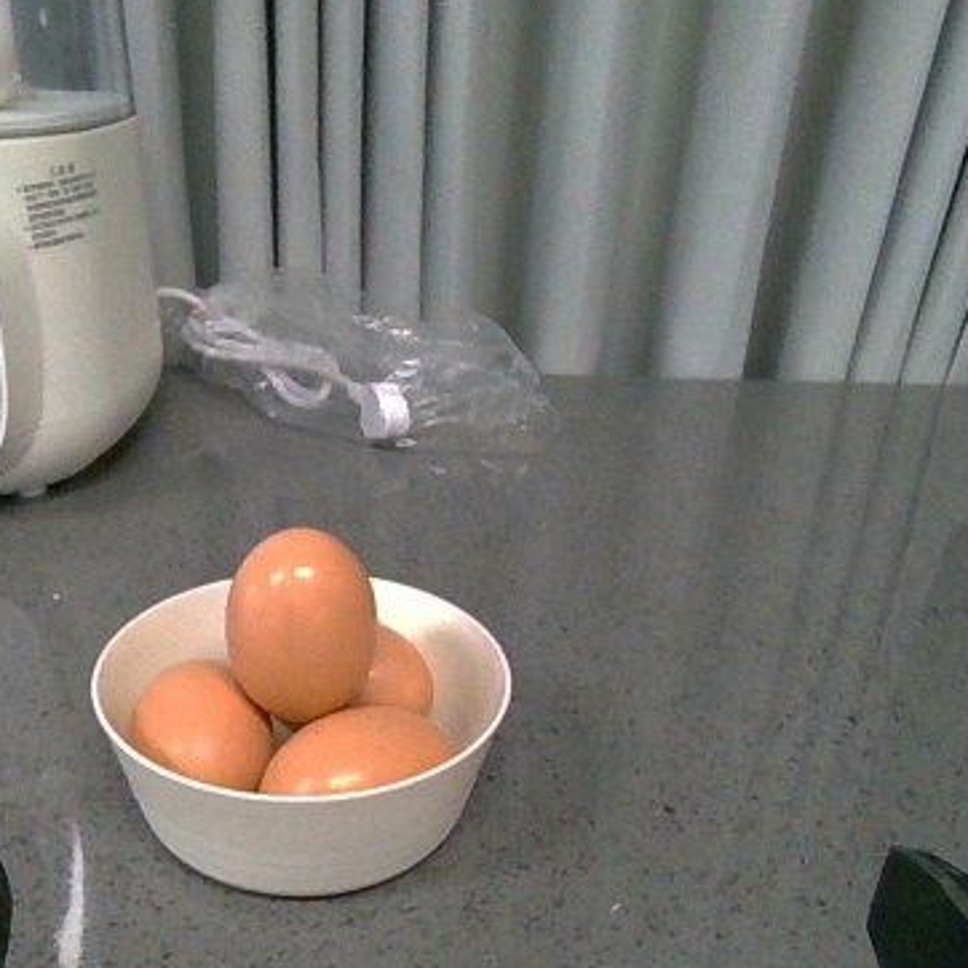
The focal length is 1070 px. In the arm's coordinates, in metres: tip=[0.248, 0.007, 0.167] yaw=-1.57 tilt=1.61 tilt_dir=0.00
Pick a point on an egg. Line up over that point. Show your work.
Egg: at (300, 627)
Spot straight below the gripper: below the image
Error right in the image ≈ -0.018 m
Error up in the image ≈ 0.178 m
Image right, in the arm's axes = (cos(yaw), sin(yaw)) = (cos(-1.57), sin(-1.57)) = (0.001, -1.000)
Image up, in the arm's axes = (-sin(yaw), cos(yaw)) = (1.000, 0.001)
Move = error right * image right + error up * image up = -0.018 * (0.001, -1.000) + 0.178 * (1.000, 0.001) = (0.178, 0.018) m
Goal = tip + move = (0.248, 0.007) + (0.178, 0.018) = (0.426, 0.025) m
Length of the move = sqrt(0.178^2 + 0.018^2) = 0.179 m
Lined up to begin with (within 0.02 m)? 0.179 >= 0.02, so no
